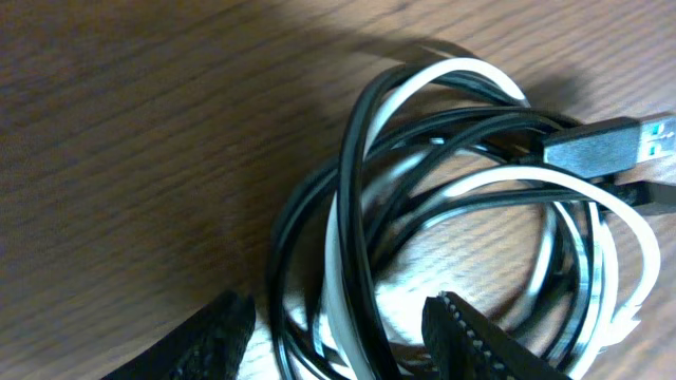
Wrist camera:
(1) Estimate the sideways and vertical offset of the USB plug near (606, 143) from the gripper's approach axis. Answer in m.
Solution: The gripper should go 0.07 m to the right and 0.04 m up.
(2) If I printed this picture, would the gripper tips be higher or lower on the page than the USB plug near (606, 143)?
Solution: The gripper tips are lower in the picture.
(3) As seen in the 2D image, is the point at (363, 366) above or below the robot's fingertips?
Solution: In the 2D image, the point at (363, 366) is below the robot's fingertips.
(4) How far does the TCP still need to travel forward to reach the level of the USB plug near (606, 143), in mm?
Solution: 16 mm more.
